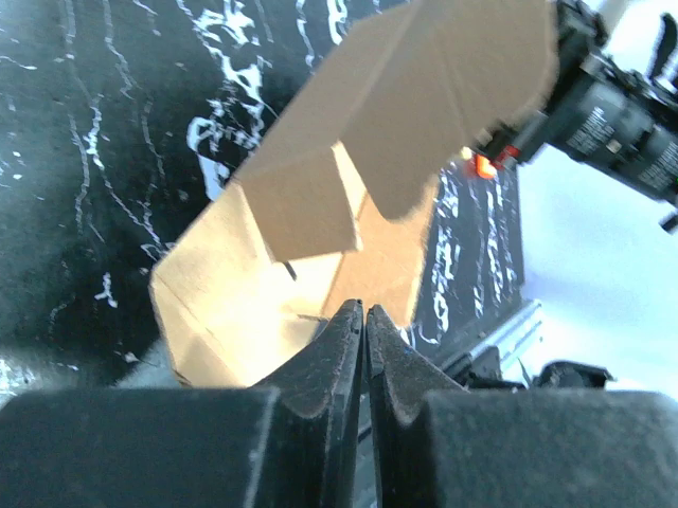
What's nearer the camera in this picture, point 530,242 or point 140,212?
Answer: point 140,212
I'd like to know the distance between point 9,170 and point 252,200.
Answer: about 9.6 centimeters
I wonder if point 664,346 is further away from the camera than point 9,170.
Answer: yes
Can you measure point 664,346 to point 530,242?
Answer: about 23.0 centimeters
Which lies at the greater depth: point 306,55 or point 252,200?
Answer: point 306,55
what is distance between point 658,77 and point 140,212
Answer: about 30.5 centimeters
Work out how far point 658,77 is from the camera's viewpoint.
Answer: about 26.5 centimeters
